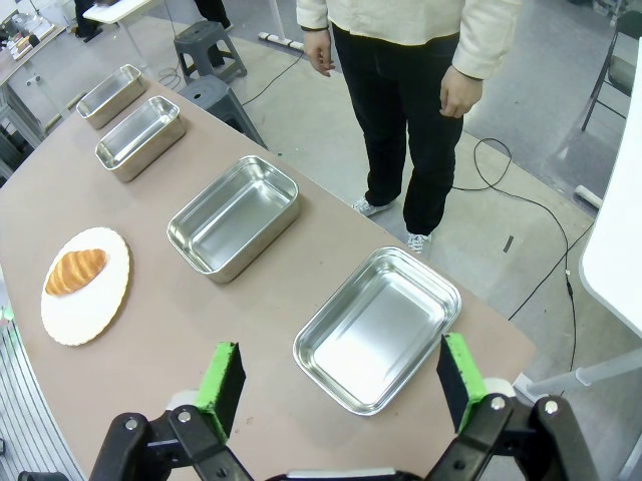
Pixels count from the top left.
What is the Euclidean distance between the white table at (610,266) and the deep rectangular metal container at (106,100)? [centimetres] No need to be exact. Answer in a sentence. The white table at (610,266) and the deep rectangular metal container at (106,100) sit about 108 centimeters from each other.
